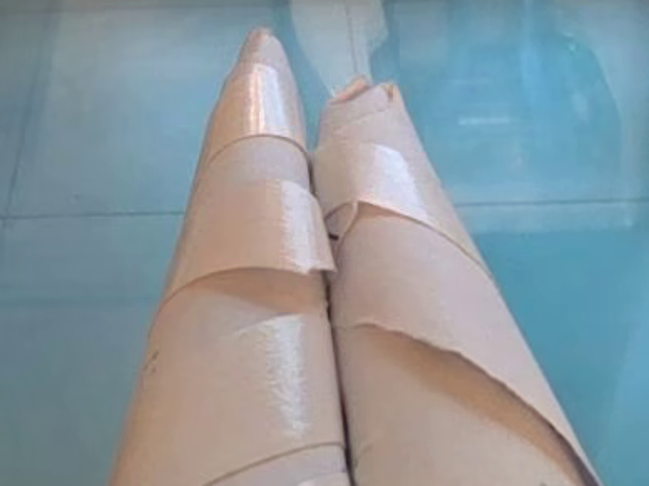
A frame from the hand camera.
(1) Tell me if pixel (x=531, y=234) is farther away than pixel (x=318, y=12). Return a boolean.
Solution: True
(2) camera to pixel (x=566, y=299) distance pls
Solution: 87.7 cm.
(3) In this picture, how far from the camera is pixel (x=114, y=134)?
Solution: 73.8 cm.
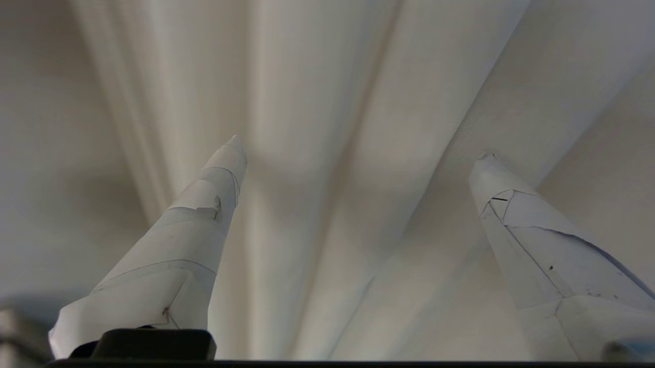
(4) camera to pixel (x=68, y=28) distance pls
Solution: 45.5 cm.
(5) In this picture, how far from the camera is pixel (x=73, y=36)?
Solution: 45.7 cm.
